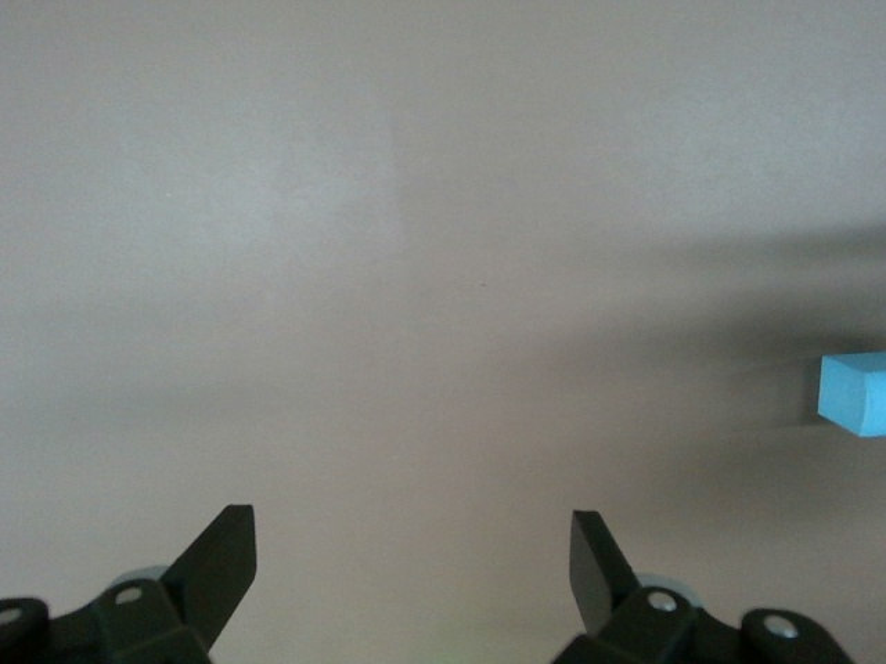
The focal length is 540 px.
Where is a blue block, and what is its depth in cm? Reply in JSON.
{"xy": [853, 379], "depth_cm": 48.5}
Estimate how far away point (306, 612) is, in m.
0.61
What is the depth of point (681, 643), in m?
0.09
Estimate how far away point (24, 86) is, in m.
0.51
